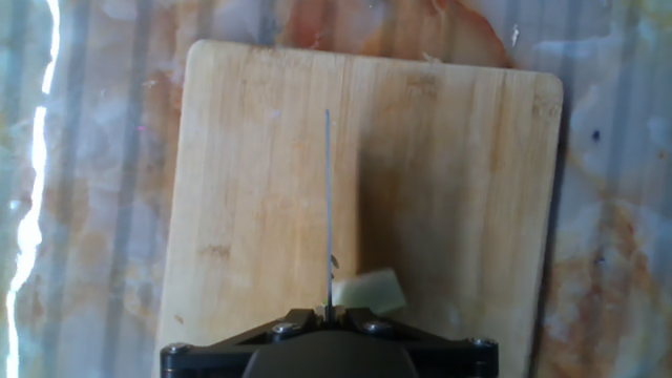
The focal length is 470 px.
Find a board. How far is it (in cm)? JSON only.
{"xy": [444, 127], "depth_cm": 30.0}
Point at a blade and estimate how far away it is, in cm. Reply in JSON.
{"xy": [328, 122], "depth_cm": 29.9}
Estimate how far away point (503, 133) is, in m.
0.301
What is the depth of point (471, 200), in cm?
30.1
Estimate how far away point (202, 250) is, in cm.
30.0
